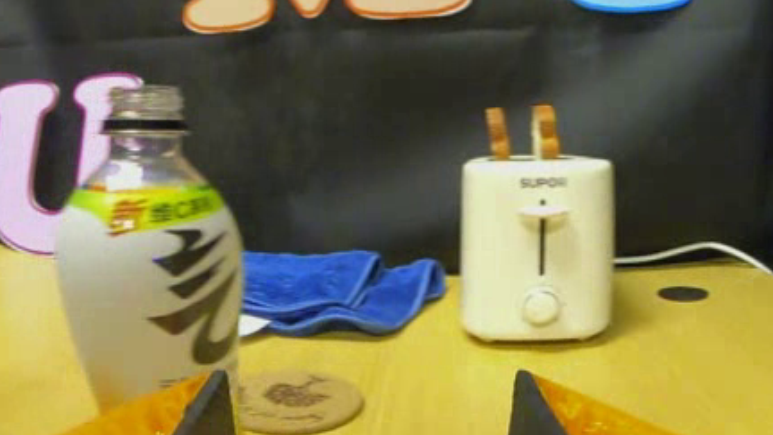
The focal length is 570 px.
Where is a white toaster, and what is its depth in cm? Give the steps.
Location: (537, 247)
Edge pixels: (460, 223), (614, 223)
Size in the image = 614 − 460 = 154 px
Actual size ≈ 12.0 cm
Depth = focal length × actual size / size in the image = 570 × 12.0 / 154 = 44.4 cm
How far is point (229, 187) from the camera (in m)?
0.710
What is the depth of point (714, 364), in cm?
32.9
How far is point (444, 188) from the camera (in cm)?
67.6
